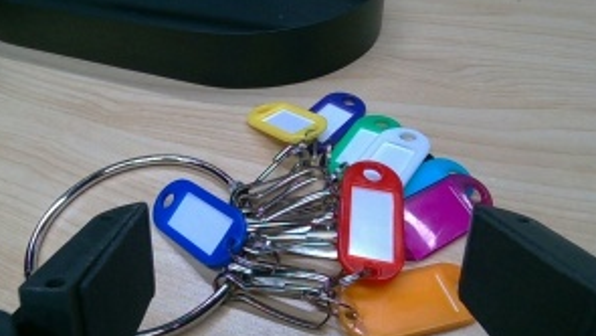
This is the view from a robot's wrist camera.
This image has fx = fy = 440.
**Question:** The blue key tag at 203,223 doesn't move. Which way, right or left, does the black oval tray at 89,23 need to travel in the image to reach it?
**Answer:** Right

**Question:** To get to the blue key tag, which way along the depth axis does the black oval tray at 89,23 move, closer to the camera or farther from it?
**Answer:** Closer

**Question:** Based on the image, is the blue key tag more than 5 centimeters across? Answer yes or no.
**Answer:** No

